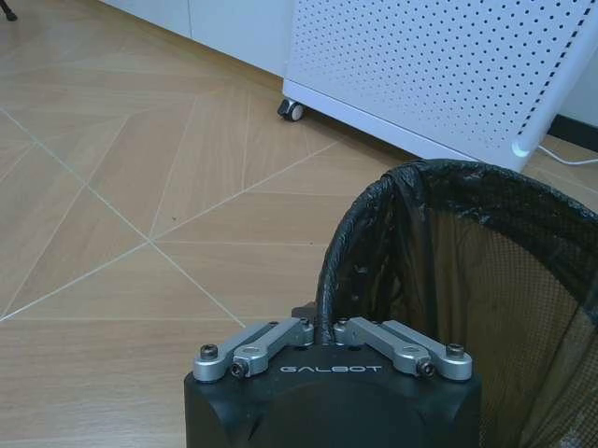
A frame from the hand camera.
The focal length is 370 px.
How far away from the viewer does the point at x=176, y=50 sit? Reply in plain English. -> 1.250 m, roughly.
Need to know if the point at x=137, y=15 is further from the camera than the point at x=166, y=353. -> Yes
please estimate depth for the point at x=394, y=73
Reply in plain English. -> It's about 0.712 m away.
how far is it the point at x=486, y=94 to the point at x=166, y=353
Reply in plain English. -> The distance is about 0.640 m.
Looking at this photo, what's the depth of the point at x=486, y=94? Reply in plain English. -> It's 0.625 m away.
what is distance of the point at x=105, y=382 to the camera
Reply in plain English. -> The depth is 0.422 m.
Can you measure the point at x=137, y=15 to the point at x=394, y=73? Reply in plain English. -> Straight line: 1.007 m.
